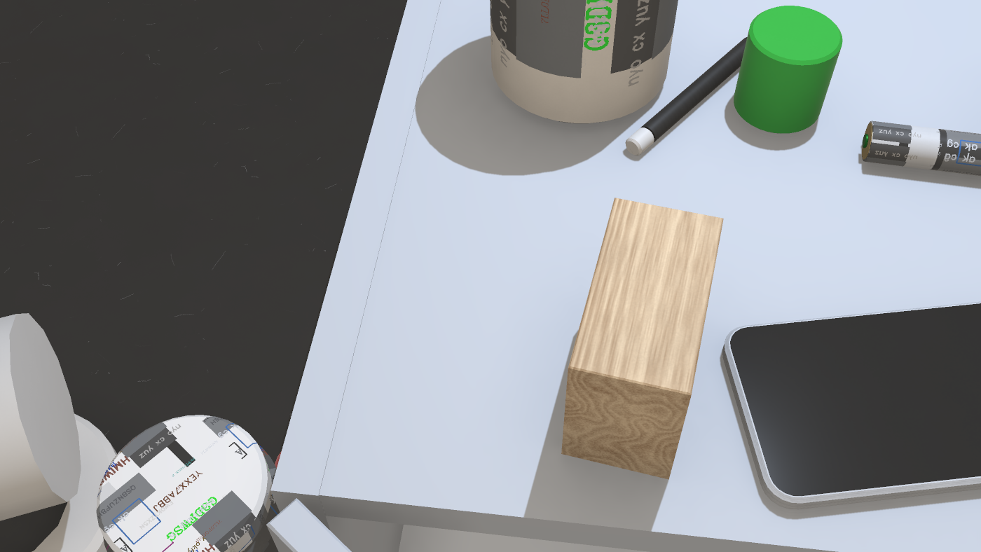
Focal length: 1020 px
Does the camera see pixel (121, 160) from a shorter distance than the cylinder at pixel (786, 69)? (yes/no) no
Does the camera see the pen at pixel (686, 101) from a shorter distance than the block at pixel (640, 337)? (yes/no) no
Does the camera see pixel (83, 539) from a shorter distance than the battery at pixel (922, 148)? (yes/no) no
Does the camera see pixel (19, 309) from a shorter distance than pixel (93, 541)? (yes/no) no
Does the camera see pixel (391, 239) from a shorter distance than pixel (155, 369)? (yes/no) yes
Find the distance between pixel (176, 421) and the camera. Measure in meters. It's 0.461 metres away.
